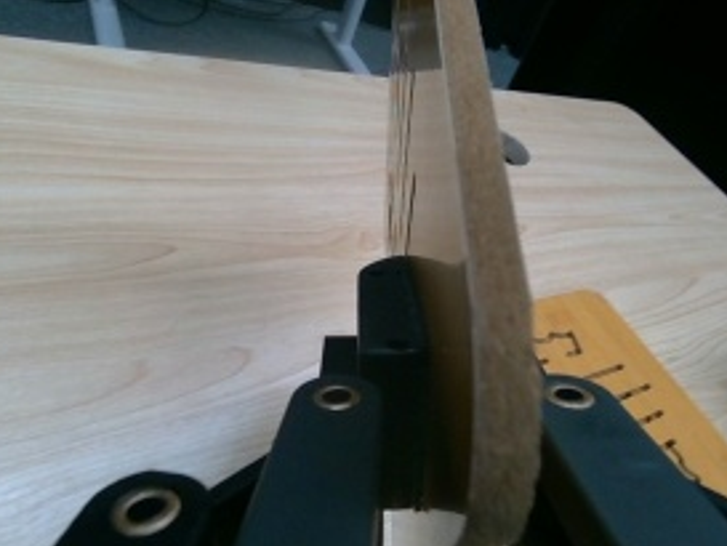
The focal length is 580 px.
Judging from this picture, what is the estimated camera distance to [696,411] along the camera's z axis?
12.35 inches

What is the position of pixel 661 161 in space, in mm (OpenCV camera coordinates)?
(285, -107, 551)

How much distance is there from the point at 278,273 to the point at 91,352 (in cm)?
9.3

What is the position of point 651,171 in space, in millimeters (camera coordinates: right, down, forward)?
(262, -92, 526)

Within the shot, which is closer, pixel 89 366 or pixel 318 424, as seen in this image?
pixel 318 424

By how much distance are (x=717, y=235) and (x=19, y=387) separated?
0.51 metres

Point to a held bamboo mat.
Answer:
[470,222]

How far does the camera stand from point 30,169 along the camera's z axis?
268 mm

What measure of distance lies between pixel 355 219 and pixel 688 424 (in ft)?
0.69

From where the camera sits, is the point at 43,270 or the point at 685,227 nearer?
the point at 43,270

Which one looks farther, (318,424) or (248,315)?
(248,315)

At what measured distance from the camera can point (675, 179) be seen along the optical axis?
0.53 m

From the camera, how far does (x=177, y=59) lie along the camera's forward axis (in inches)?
14.69

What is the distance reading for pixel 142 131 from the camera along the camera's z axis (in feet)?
1.03

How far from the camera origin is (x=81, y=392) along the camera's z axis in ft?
0.68

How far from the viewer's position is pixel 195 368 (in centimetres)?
23.1

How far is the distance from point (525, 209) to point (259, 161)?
0.19 m

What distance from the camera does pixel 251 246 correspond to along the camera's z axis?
0.29m
